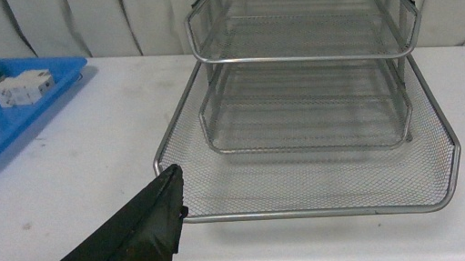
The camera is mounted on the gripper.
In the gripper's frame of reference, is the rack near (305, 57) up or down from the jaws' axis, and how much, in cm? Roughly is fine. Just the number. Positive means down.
9
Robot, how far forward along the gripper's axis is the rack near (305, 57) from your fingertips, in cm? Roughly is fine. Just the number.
26
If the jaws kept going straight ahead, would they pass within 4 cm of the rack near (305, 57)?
nope
